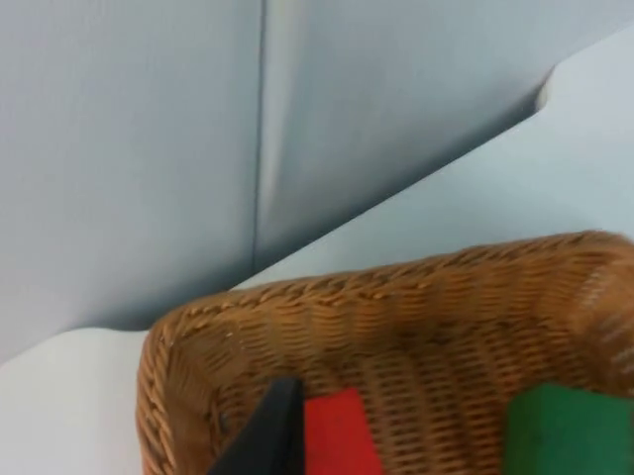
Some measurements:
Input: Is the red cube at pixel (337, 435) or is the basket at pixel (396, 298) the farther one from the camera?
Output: basket
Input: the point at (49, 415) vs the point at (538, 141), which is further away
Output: point at (538, 141)
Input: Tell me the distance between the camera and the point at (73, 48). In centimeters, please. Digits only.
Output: 19.9
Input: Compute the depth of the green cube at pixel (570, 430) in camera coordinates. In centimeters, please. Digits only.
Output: 30.1
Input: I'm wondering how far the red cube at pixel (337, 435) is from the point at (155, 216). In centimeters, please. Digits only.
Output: 14.1
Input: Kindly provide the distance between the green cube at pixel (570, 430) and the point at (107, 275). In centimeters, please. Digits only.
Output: 25.0
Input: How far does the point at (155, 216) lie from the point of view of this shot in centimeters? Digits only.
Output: 31.0
